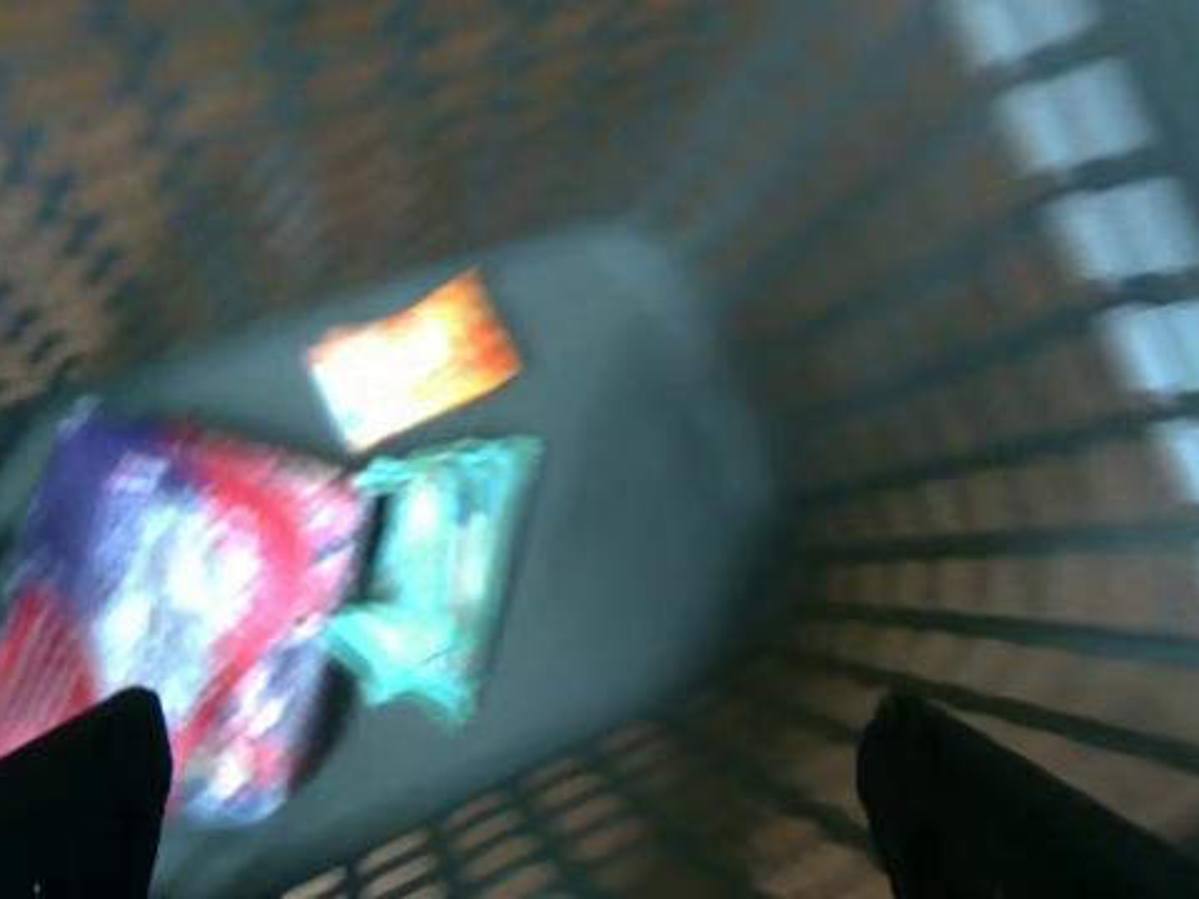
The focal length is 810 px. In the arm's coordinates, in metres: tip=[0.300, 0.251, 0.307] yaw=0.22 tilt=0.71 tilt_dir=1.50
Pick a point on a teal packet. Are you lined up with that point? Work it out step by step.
Teal packet: at (410, 635)
Going straight down, the gripper lands at: (361, 656)
Error right in the image ~ 0.021 m
Error up in the image ~ 0.010 m
Image right, in the arm's axes = (cos(yaw), sin(yaw)) = (cos(0.22), sin(0.22)) = (0.976, 0.218)
Image up, in the arm's axes = (-sin(yaw), cos(yaw)) = (-0.218, 0.976)
Move = error right * image right + error up * image up = 0.021 * (0.976, 0.218) + 0.010 * (-0.218, 0.976) = (0.018, 0.014) m
Goal = tip + move = (0.300, 0.251) + (0.018, 0.014) = (0.318, 0.265) m
Distance to move = sqrt(0.018**2 + 0.014**2) = 0.023 m
Lined up (within 0.02 m)? 0.023 >= 0.02, so no
